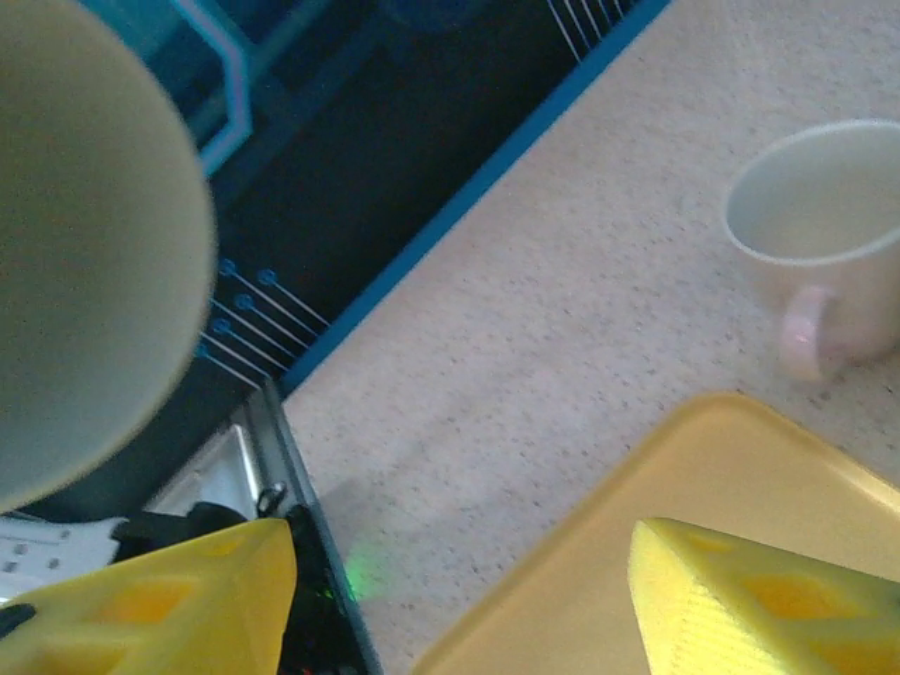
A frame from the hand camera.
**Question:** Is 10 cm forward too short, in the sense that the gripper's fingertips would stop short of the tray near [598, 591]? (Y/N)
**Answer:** Y

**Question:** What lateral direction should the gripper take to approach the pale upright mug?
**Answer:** right

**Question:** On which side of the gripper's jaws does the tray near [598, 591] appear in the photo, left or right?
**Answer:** right

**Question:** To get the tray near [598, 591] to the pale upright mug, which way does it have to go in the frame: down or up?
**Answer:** up

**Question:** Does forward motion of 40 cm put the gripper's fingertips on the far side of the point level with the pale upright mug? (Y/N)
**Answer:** Y

